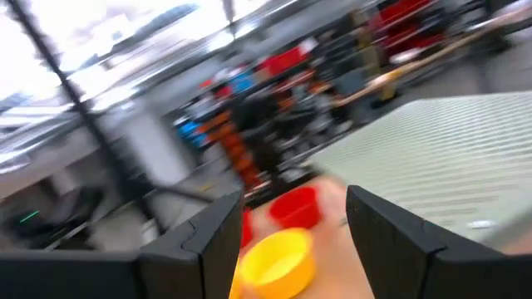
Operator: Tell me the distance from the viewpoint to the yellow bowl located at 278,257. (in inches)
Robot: 17.6 inches
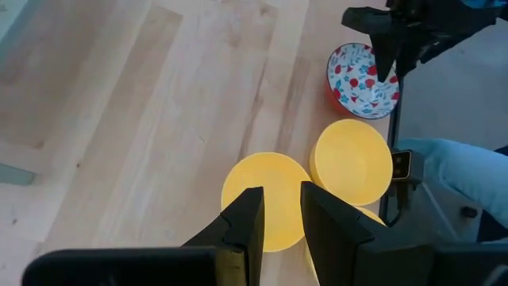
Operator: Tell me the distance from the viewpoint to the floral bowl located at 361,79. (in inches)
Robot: 16.1 inches
